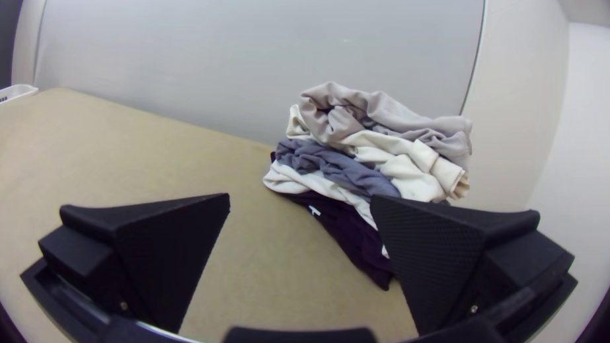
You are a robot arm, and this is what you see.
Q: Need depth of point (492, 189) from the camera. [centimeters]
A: 73.6 cm
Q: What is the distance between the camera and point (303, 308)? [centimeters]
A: 19.7 cm
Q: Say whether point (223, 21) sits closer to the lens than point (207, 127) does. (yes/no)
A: Yes
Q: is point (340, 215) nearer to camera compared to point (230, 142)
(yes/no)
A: Yes
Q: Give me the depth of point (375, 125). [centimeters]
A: 28.0 cm
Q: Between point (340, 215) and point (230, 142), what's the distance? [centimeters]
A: 32.2 cm
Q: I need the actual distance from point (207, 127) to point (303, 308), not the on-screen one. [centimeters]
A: 53.2 cm
